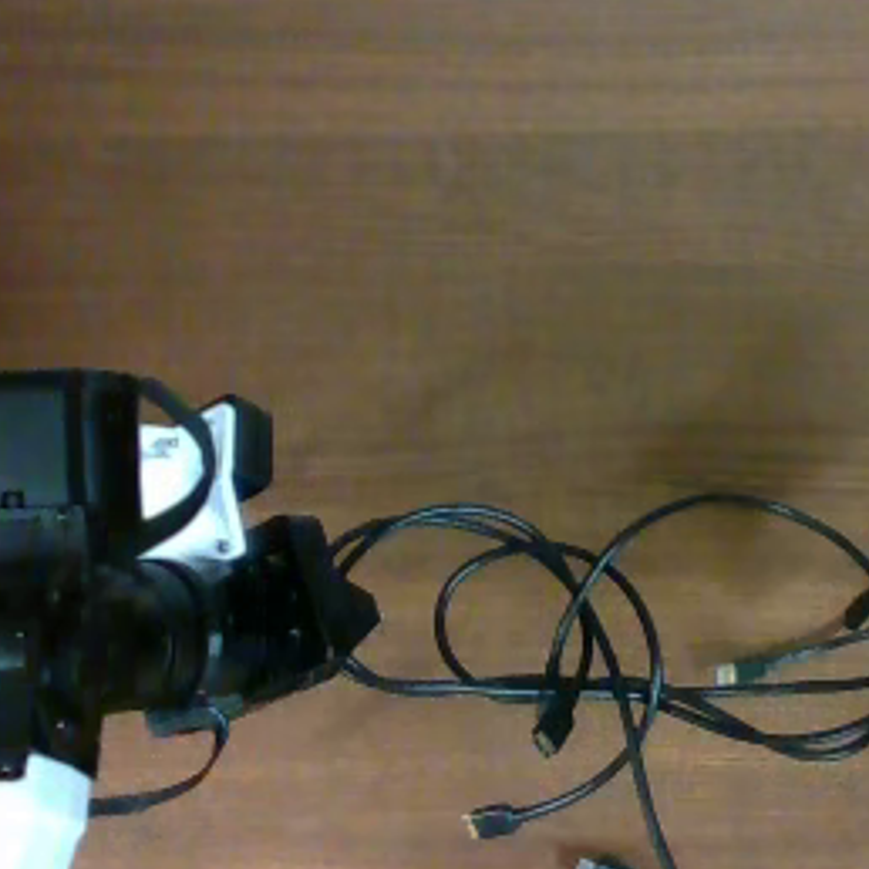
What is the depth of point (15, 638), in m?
0.46
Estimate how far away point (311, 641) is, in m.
0.61
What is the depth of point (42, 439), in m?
0.53
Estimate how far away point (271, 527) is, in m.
0.63
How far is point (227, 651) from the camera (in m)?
0.60
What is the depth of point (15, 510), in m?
0.53
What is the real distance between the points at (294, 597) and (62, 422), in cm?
12.9
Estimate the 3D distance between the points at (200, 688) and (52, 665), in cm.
13.2
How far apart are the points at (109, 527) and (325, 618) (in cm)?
9.9
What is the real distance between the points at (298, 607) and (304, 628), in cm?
0.9
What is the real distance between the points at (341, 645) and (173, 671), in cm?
6.9
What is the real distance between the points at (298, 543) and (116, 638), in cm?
12.0
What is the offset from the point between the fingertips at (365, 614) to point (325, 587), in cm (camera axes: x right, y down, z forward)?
-1.2, -1.6, -3.3
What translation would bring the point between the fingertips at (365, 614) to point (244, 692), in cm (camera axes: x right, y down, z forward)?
-3.2, 2.1, -9.5
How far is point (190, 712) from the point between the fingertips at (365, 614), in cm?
10.6
